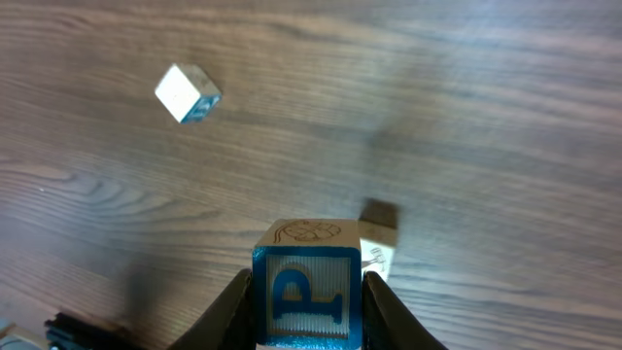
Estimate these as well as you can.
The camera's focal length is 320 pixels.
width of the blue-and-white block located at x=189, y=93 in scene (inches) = 1.6
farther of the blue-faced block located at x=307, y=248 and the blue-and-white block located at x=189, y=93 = blue-and-white block
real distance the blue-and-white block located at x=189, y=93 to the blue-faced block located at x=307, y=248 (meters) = 0.183
